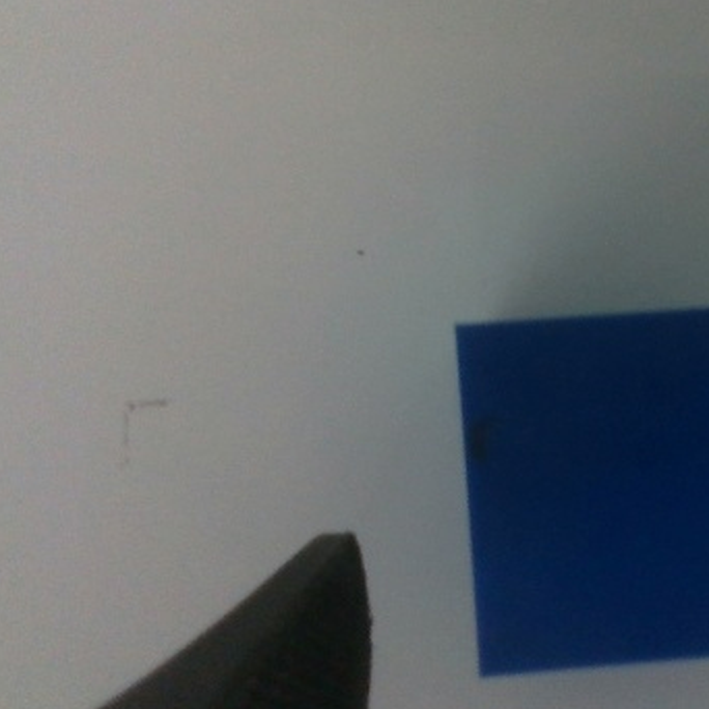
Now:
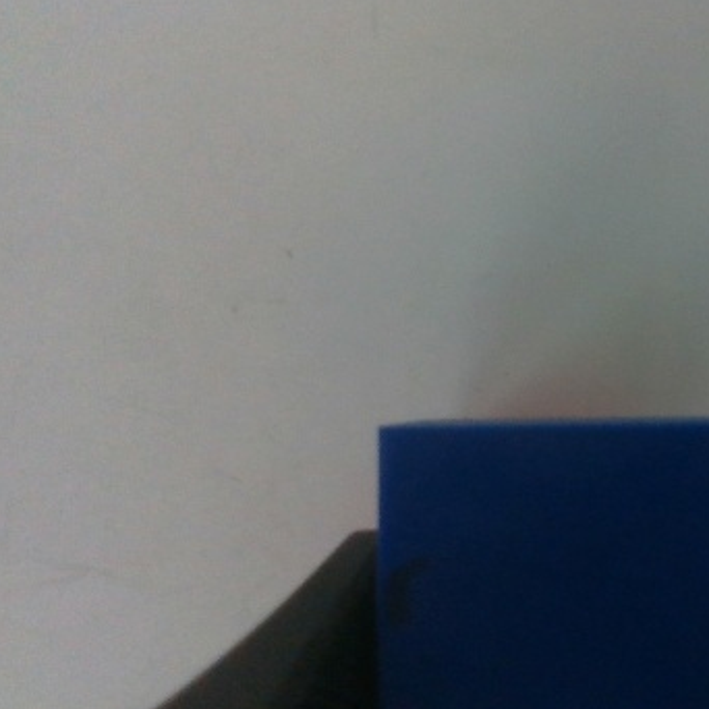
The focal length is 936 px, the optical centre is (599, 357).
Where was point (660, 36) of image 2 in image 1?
out of view
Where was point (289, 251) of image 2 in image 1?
out of view
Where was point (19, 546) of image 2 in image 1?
out of view
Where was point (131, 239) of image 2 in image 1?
out of view
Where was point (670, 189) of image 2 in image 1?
out of view
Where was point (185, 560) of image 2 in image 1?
out of view
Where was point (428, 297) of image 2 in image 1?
out of view
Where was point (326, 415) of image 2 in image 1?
out of view
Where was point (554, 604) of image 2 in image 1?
moved
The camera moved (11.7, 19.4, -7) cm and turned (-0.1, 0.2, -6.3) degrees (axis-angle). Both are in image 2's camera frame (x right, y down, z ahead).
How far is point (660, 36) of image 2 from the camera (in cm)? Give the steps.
Match in image 1: out of view, so can't triangulate
Depth by eye ≈ 26.0 cm
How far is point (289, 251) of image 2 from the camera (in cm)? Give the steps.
Match in image 1: out of view, so can't triangulate
Depth by eye ≈ 24.9 cm
